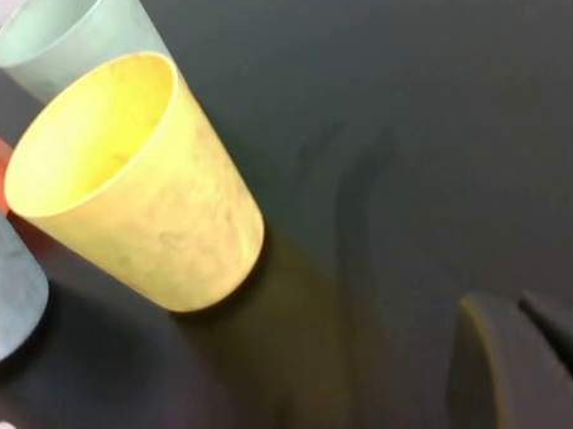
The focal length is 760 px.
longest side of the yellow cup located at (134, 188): 10.4 cm
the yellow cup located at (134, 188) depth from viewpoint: 25.1 cm
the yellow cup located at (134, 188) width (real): 6.9 cm
